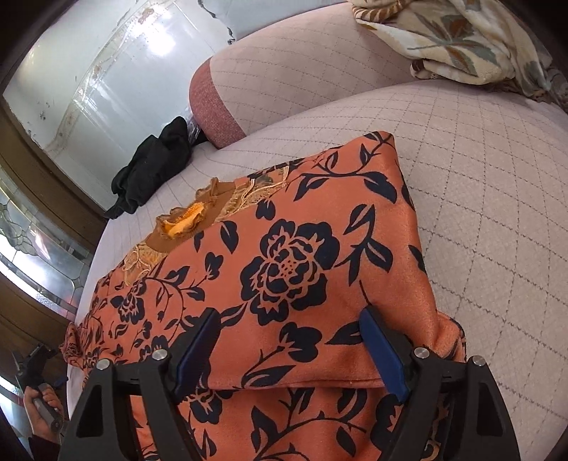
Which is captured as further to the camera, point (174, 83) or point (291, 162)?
point (174, 83)

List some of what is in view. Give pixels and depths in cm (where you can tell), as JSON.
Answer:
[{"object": "quilted pale bed", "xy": [479, 177]}, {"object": "black garment", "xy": [153, 163], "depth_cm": 37.4}, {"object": "leaf-patterned blanket", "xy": [462, 39]}, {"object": "pink-ended bolster", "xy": [284, 78], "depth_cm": 31.2}]

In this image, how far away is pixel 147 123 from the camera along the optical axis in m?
0.602

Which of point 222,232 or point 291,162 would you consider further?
point 291,162

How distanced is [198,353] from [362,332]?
7.6cm

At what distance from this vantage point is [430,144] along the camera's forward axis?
0.158 m

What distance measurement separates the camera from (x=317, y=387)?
9.2 cm

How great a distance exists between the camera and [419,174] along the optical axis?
14.8 centimetres

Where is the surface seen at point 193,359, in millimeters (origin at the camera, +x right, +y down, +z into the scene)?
(-38, 46, 74)

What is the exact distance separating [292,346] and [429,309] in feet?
0.233

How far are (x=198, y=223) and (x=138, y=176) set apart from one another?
0.984 feet

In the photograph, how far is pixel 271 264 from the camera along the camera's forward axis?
0.135 metres

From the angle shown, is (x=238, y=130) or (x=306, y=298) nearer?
(x=306, y=298)

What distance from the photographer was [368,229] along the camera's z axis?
11.6cm

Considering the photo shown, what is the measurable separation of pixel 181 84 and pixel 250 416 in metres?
0.824

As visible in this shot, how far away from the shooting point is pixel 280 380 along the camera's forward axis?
0.093 meters

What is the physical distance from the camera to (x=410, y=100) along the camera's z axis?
21.1 cm

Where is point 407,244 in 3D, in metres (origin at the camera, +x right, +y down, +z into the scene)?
(0.063, -0.001, 0.102)
